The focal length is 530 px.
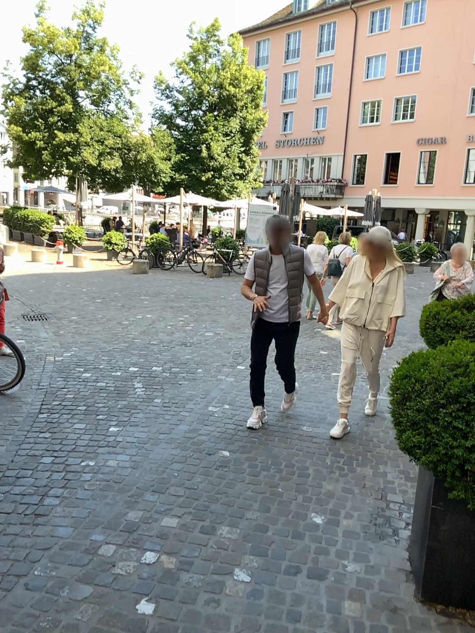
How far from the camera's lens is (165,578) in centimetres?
241

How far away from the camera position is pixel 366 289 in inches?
168

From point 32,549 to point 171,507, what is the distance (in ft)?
2.52

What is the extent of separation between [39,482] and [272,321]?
205 centimetres

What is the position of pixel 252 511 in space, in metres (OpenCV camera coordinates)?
(0.08, 1.14, 3.04)

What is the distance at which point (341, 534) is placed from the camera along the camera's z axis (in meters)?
2.85

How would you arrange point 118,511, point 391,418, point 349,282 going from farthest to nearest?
point 349,282, point 118,511, point 391,418

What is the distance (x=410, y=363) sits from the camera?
2465 mm

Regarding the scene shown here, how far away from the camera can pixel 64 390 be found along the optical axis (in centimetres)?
498

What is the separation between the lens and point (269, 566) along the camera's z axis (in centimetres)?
255

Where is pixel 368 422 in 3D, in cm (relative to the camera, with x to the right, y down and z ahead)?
(112, 93, 455)

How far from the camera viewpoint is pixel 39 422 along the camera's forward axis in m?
4.22

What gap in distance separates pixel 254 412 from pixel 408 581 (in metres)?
2.00

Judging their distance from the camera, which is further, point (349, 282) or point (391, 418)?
point (349, 282)

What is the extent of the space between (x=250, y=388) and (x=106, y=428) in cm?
120

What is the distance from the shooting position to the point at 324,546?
2.73m

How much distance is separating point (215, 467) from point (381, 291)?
190 cm

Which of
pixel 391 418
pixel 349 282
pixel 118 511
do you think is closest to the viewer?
pixel 391 418

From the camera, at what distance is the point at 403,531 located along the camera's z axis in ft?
9.53

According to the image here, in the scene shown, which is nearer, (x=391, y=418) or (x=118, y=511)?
(x=391, y=418)

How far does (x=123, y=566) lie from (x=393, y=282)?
2882 millimetres

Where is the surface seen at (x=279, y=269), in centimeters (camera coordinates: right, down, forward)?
(33, -36, 420)
